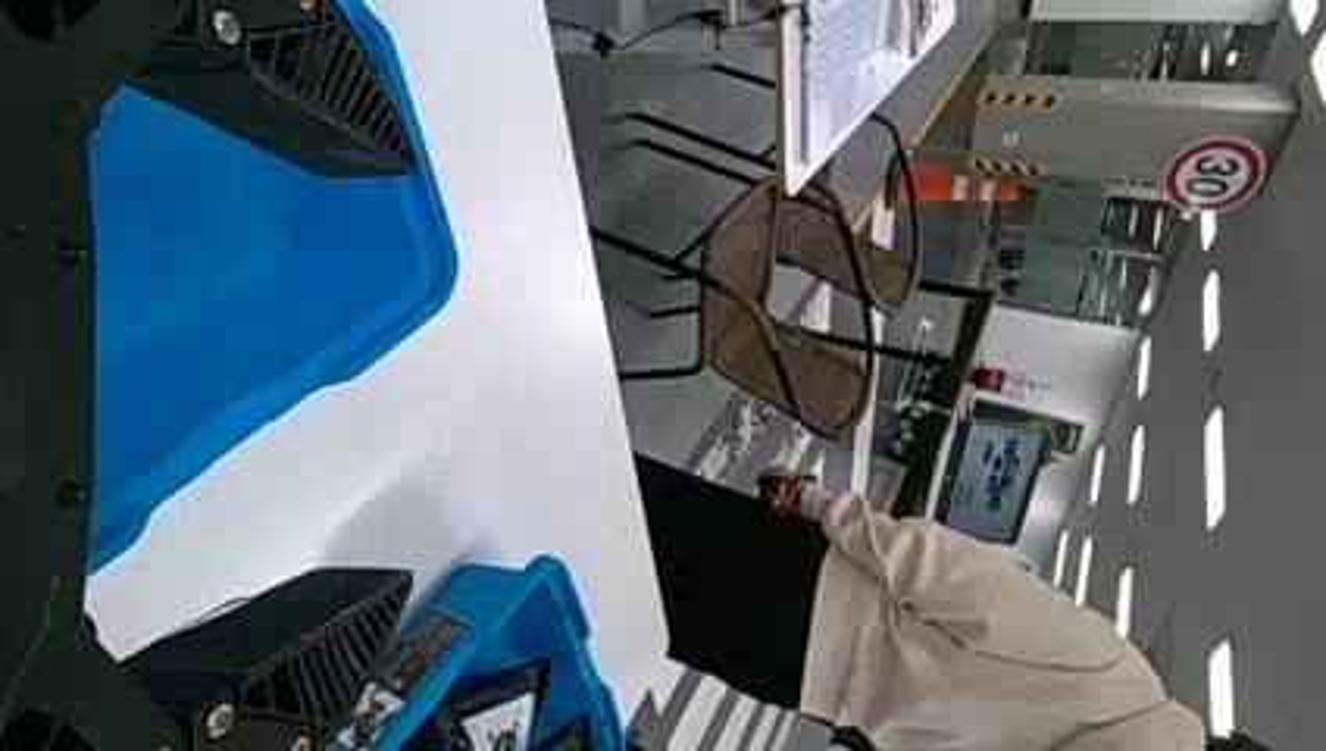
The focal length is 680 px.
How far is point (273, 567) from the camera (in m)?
0.361
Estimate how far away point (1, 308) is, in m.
0.075
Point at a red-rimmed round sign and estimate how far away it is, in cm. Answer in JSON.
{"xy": [1218, 170], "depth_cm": 384.3}
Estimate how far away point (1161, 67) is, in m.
7.929
